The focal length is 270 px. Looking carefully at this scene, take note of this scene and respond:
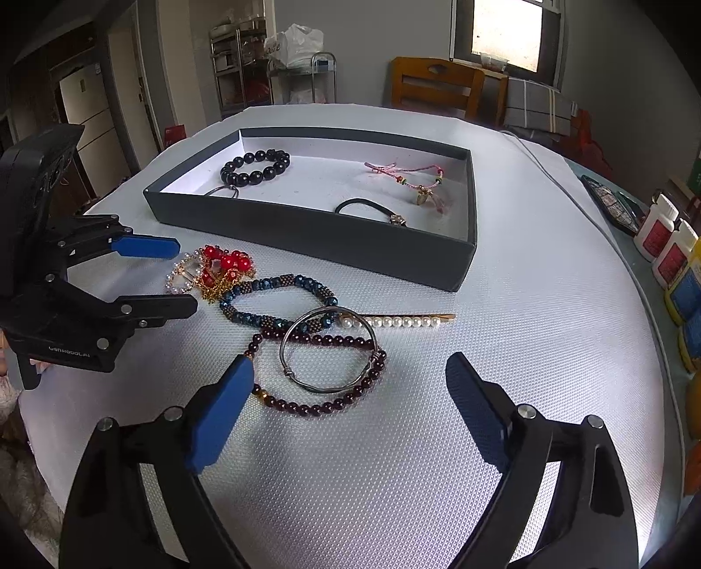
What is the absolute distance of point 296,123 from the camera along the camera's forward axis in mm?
429

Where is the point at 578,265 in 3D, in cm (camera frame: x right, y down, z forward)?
(21.8, -2.1, 18.3)

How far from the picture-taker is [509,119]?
78.2 centimetres

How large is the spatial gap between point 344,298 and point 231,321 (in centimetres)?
7.2

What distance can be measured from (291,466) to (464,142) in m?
0.465

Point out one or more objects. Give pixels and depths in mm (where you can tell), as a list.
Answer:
- pink braided cord bracelet [410, 177]
- smooth silver wire bangle [329, 350]
- black elastic hair tie [368, 210]
- woven blue-and-bronze beaded bracelet [276, 302]
- shallow dark grey cardboard tray [307, 232]: 171 mm
- round table [438, 482]: 94 mm

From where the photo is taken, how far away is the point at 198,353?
0.456 feet

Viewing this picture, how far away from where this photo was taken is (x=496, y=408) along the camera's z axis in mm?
67

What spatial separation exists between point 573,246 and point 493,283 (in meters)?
0.135

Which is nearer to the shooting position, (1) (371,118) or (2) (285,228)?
(2) (285,228)

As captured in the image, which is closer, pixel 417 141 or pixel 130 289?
pixel 130 289

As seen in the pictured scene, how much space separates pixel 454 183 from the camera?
258 mm

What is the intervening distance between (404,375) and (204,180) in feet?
1.013

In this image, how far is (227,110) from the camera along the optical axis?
6.588ft

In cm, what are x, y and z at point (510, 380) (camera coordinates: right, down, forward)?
(9.2, 5.2, 12.5)

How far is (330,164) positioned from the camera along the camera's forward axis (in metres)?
0.287

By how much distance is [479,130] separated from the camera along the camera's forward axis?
0.430m

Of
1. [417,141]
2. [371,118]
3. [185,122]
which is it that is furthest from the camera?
[185,122]
